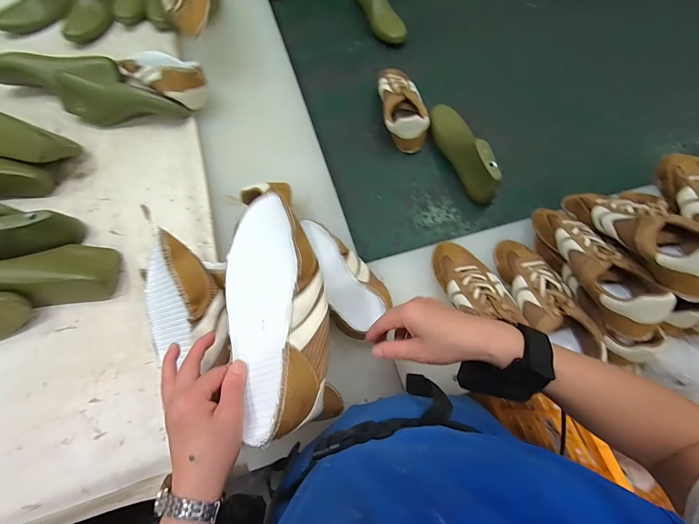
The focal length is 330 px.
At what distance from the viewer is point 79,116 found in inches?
27.05

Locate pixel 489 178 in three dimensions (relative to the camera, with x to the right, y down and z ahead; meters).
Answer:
(0.261, -0.156, 0.625)

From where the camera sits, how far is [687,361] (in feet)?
2.279

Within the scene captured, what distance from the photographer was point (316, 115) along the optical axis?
742 mm

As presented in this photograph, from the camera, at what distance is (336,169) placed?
0.698 meters

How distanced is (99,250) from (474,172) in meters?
0.691

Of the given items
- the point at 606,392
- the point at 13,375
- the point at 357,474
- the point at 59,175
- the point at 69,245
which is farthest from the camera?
the point at 59,175

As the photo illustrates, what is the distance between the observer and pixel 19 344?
52.8 centimetres

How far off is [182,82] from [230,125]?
110 mm

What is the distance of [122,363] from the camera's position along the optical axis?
1.714 feet

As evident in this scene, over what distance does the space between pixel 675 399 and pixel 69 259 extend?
2.561 ft

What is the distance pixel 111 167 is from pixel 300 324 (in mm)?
579

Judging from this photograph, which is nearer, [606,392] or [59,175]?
[606,392]

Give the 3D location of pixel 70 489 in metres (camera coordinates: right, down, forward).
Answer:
(-0.376, 0.307, 0.452)

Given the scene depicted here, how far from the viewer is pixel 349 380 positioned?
0.507 m

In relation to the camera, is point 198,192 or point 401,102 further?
point 401,102

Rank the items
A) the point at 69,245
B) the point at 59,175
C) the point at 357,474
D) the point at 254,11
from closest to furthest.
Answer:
the point at 357,474, the point at 69,245, the point at 59,175, the point at 254,11

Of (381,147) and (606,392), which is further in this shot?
(381,147)

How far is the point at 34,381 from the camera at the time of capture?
506 millimetres

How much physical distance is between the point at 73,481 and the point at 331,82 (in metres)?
0.863

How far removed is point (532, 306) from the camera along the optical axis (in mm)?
495

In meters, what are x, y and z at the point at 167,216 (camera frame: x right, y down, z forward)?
(-0.337, -0.084, 0.618)

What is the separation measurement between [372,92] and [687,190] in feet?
1.986
